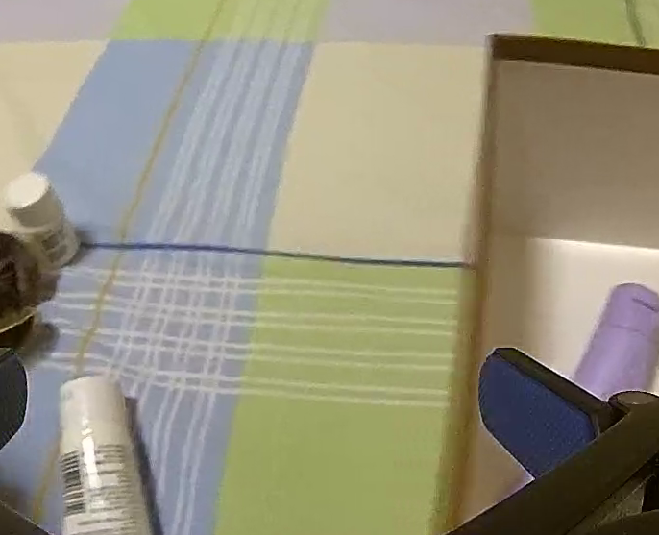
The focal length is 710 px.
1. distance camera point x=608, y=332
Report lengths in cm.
Roughly 28.6 centimetres from the viewpoint.
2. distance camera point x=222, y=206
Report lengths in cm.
That's 37.3 centimetres.
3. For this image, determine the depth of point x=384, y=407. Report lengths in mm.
That's 302 millimetres.
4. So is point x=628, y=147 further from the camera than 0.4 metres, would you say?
no
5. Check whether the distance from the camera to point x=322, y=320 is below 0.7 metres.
yes
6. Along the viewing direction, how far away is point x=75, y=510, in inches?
Around 10.0 inches.
